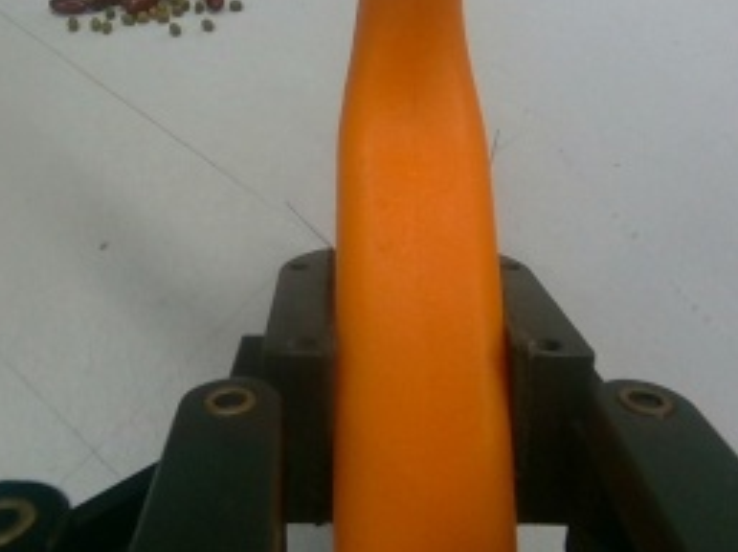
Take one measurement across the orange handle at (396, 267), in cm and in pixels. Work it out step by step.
Physical span: about 2.3 cm
Edges: (337, 267), (498, 267)
Span in the image = 498 - 337 = 161 px
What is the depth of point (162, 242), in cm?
20.4
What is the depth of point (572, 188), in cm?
22.0
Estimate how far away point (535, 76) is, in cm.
24.8
